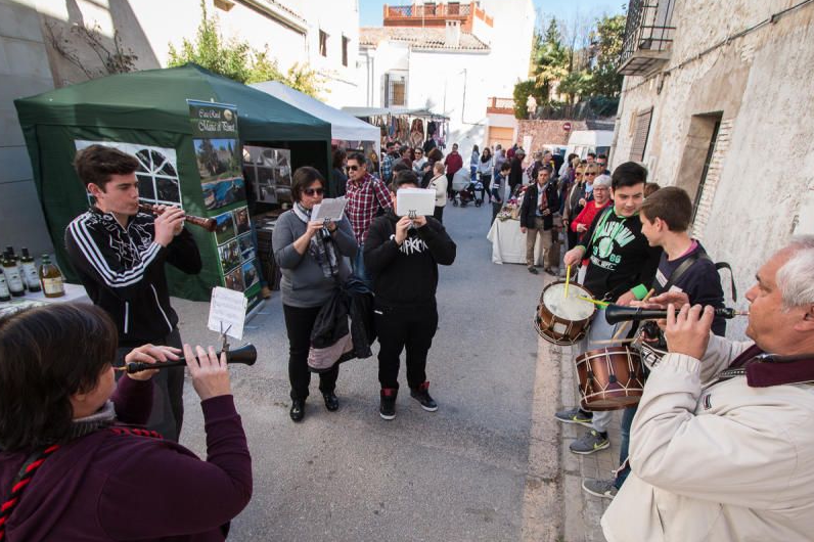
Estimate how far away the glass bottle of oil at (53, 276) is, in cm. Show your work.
Edge pixels: (47, 254), (55, 298)
True span ≈ 32.7 cm
Span in pixels = √((55 - 47)² + (298 - 254)²) = 45 px
Focal length ≈ 470 px
Depth = focal length · true span / span in pixels = 470 · 32.7 / 45 = 341.5 cm
